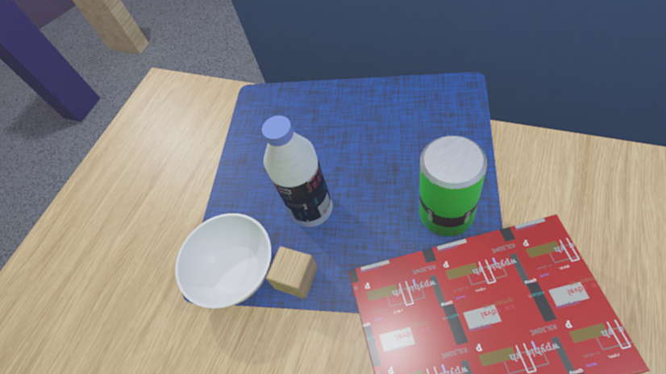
Quick one: depth of the block located at [292, 272] in centimeters? Return JSON.

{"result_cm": 49.0}

Tell me which of the can located at [451, 184] and the bowl located at [223, 261] is more distant from the lens. Return JSON.

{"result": "bowl"}

How far is the bottle located at [296, 173] from me, looking through this camera in centimeters? Return JSON.

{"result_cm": 46.0}

I want to know how far the spot at pixel [503, 189] is from the camera. (Unit: centimeters) Return JSON.

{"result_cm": 54.7}

